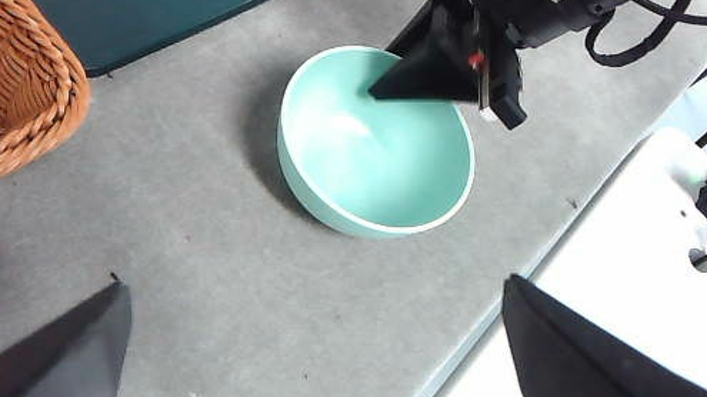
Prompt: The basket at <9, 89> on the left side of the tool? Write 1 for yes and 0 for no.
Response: 1

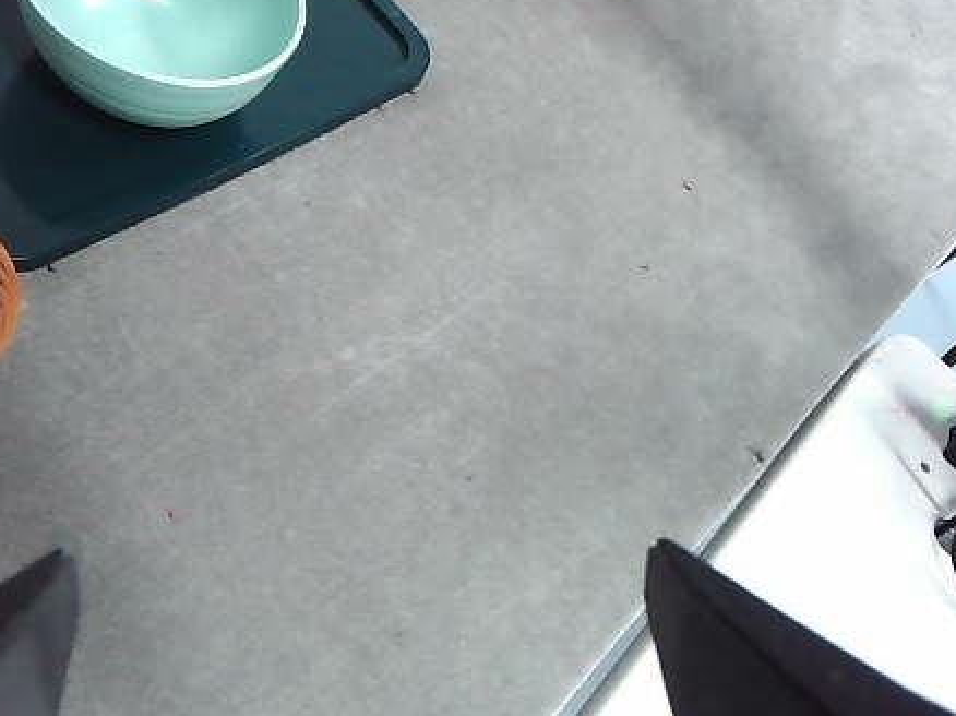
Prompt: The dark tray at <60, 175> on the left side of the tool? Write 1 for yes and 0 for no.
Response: 1

